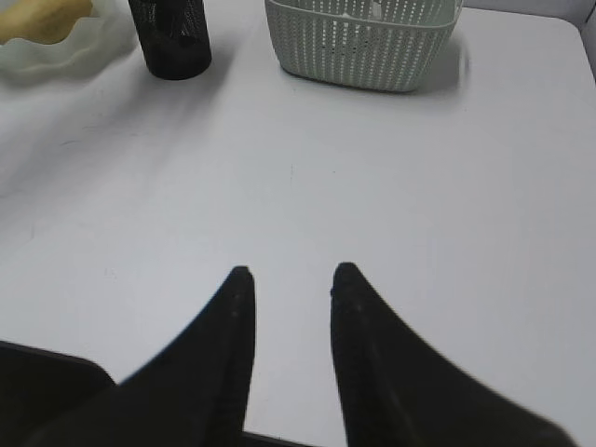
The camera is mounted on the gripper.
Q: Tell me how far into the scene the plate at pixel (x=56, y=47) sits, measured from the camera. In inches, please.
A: That's 19.6 in.
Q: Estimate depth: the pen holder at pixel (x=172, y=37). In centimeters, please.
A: Close to 47.8 cm.
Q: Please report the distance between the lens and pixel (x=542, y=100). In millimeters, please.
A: I'd estimate 498 mm.
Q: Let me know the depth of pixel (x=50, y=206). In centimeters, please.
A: I'd say 40.3 cm.
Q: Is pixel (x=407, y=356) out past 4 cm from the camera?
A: Yes
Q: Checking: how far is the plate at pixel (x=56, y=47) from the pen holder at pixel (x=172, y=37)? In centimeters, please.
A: 13.2 cm or so.
